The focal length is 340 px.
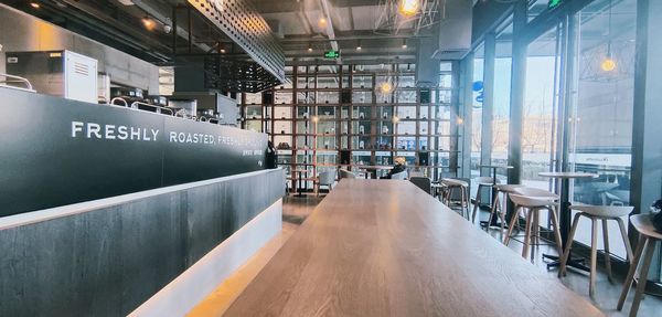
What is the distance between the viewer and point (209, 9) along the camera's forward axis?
12.2 ft

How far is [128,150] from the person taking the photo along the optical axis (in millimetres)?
2258

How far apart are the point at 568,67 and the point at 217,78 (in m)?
5.57

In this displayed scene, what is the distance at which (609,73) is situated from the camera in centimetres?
392

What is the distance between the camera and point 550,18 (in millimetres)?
4844

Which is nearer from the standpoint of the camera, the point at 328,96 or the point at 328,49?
the point at 328,49

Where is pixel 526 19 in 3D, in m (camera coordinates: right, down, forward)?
(3.19, -2.27, 5.47)

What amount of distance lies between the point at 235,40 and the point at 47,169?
3.26 metres

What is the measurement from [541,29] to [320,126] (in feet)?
21.0

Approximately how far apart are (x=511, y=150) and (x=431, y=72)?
9.03ft

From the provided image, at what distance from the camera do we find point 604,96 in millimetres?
4105

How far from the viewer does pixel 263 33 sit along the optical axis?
5789mm

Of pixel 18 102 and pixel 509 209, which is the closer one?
pixel 18 102

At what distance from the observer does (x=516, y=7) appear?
5.52 m

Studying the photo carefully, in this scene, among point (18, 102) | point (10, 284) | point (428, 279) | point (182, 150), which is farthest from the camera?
point (182, 150)

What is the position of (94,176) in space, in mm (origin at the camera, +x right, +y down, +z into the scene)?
(-1402, 105, 1986)

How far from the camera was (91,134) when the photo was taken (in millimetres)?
1949

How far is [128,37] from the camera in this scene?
24.2ft

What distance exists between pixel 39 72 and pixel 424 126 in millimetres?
8757

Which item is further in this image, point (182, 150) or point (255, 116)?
point (255, 116)

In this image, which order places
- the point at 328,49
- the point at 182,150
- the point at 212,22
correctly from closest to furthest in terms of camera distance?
1. the point at 182,150
2. the point at 212,22
3. the point at 328,49

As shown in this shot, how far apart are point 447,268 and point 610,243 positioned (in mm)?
4218

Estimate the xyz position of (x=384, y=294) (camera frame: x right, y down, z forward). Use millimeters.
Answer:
(126, 319, 789)
